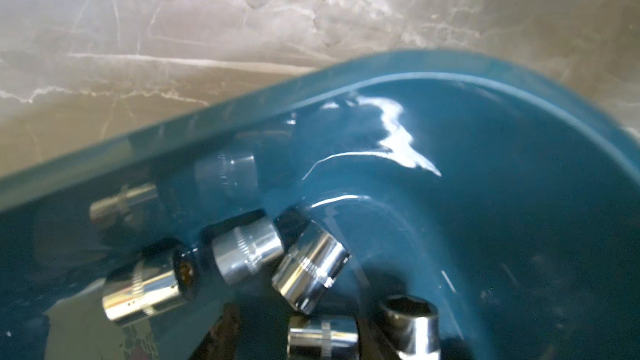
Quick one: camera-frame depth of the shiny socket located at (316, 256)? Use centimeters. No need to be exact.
roughly 9 centimeters
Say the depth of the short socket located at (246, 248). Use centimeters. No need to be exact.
roughly 9 centimeters
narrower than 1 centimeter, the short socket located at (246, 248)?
no
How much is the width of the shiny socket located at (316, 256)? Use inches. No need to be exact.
roughly 1 inch
